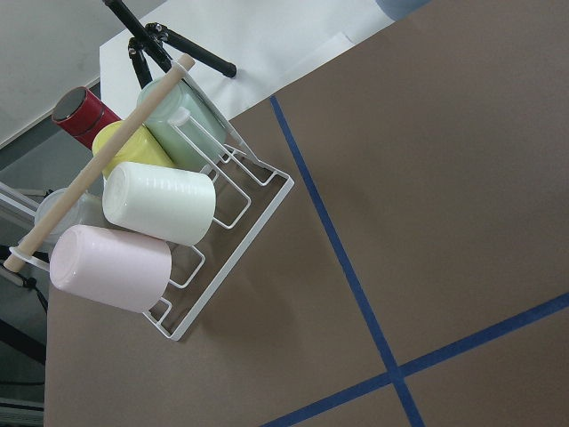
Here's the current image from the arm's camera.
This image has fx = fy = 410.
Prompt: From this photo, how wide is the cup at (164, 204), in centimeters? No need to be exact.
Response: 6

Prompt: How far off is the cup at (164, 204) from whoever took this picture, in centimeters? No need to be exact.
Response: 37

